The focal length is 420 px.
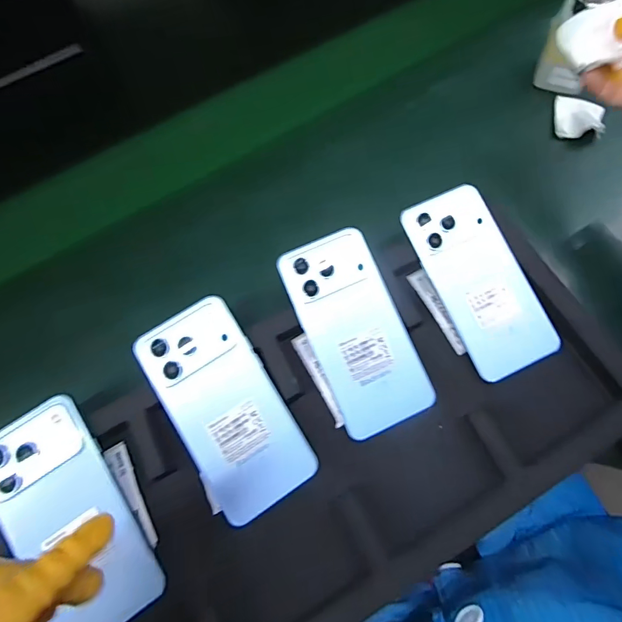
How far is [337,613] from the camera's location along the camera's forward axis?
0.308 meters

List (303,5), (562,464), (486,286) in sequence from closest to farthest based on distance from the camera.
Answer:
1. (562,464)
2. (486,286)
3. (303,5)

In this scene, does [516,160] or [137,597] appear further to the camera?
[516,160]

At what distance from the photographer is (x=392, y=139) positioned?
439 mm

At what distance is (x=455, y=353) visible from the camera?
1.169 feet

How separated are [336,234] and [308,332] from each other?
86mm

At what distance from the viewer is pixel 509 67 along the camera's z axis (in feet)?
1.391

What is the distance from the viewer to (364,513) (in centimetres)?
32.6

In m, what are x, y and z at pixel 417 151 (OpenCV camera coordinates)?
(0.120, -0.179, 0.439)

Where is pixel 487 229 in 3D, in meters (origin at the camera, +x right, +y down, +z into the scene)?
(0.159, -0.074, 0.353)

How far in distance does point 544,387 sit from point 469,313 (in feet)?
0.269

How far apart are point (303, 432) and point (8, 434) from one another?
8.66 inches

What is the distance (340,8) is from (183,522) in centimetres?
115.9

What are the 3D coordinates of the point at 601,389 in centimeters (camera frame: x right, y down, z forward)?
(23.0, 6.0, 31.6)

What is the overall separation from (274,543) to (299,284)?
190mm

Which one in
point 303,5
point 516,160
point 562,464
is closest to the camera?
point 562,464

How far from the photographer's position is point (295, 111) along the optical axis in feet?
1.475

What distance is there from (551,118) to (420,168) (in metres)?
0.155

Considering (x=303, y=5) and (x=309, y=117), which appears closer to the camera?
(x=309, y=117)

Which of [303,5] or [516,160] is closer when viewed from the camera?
[516,160]

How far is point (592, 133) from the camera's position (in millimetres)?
394

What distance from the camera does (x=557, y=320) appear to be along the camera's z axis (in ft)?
1.109

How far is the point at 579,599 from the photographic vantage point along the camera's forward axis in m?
0.265
